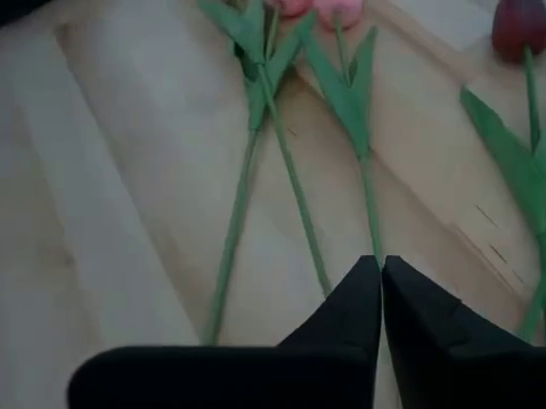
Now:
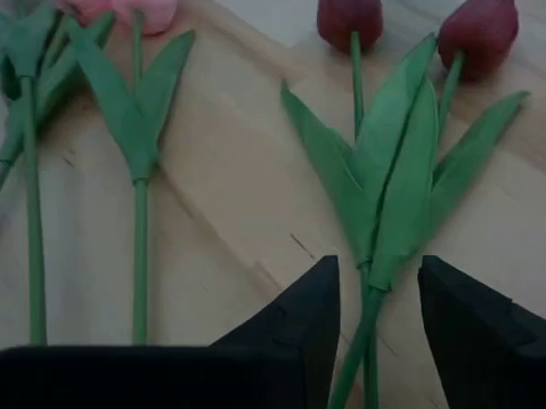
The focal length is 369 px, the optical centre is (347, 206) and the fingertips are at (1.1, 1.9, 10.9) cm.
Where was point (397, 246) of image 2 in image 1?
out of view
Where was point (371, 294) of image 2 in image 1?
out of view
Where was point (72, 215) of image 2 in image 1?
[306, 174]
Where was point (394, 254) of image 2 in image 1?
out of view
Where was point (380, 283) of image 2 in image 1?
out of view
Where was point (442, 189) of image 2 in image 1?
out of view
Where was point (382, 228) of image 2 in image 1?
out of view
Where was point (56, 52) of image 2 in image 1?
[273, 43]
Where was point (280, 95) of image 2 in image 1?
[460, 94]
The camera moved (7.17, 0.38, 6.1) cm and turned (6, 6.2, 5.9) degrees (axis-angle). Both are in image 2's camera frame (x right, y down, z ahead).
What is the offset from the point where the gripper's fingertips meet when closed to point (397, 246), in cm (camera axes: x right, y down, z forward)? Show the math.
Same point in image 1: out of view, so can't triangulate
Estimated depth ≈ 12.9 cm
Right of the camera = (x - centre x) × depth / focal length = (397 - 347) × 12.9 / 369 = 1.7 cm
Down from the camera = (y - centre y) × depth / focal length = (246 - 206) × 12.9 / 369 = 1.4 cm
Offset = (right, down, depth) - fingertips = (1.7, 1.4, 12.9) - (1.1, 1.9, 10.9) = (0.6, -0.5, 2.0) cm
Would the fingertips close on that exact spot? no
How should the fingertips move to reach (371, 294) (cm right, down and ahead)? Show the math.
Same point in image 1: out of view, so can't triangulate
Estimated depth ≈ 12.5 cm
Right of the camera = (x - centre x) × depth / focal length = (371 - 347) × 12.5 / 369 = 0.8 cm
Down from the camera = (y - centre y) × depth / focal length = (294 - 206) × 12.5 / 369 = 3.0 cm
Offset = (right, down, depth) - fingertips = (0.8, 3.0, 12.5) - (1.1, 1.9, 10.9) = (-0.3, 1.1, 1.6) cm
Would the fingertips close on that exact spot? maybe
